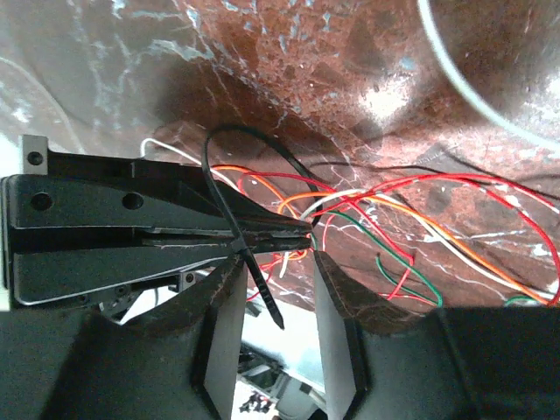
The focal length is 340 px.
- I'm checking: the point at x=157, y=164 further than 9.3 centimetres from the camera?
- yes
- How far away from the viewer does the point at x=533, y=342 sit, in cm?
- Its depth is about 3.1 centimetres.
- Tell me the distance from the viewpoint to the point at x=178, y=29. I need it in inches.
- 6.1 inches from the camera.
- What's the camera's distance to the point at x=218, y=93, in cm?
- I'd say 17.5 centimetres.
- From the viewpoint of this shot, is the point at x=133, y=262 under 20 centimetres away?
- yes
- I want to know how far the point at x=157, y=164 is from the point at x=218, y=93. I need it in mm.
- Around 49 millimetres.
